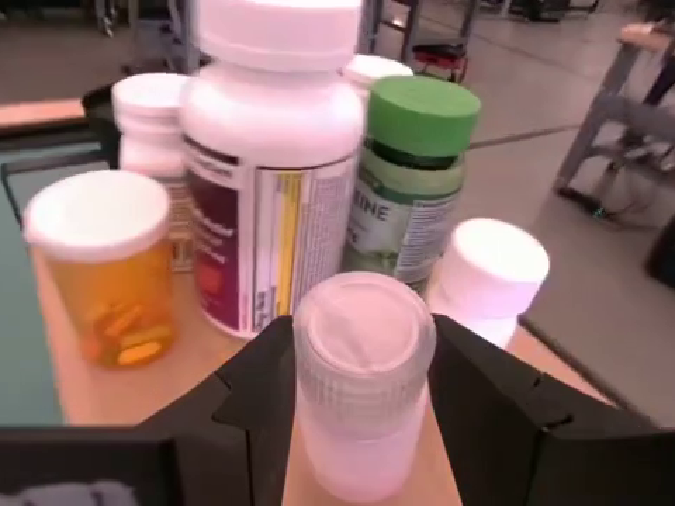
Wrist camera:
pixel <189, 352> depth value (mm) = 176
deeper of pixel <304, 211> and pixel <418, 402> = pixel <304, 211>
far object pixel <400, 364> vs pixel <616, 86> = pixel <616, 86>
